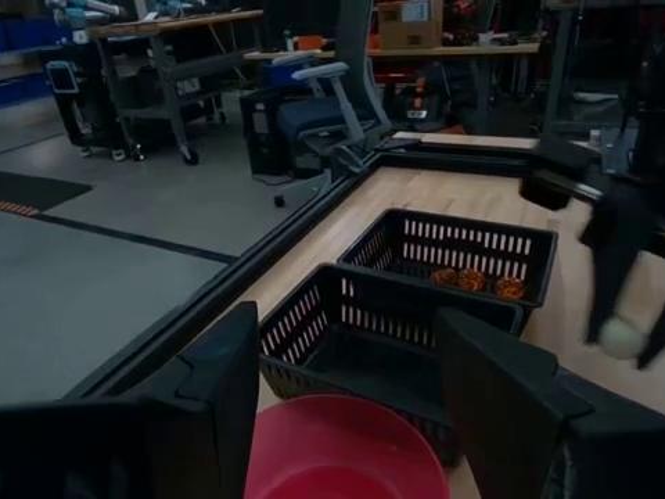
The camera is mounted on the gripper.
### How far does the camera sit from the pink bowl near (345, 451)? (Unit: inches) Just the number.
9.9

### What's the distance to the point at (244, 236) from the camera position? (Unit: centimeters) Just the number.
228.6

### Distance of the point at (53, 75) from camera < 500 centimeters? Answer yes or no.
yes

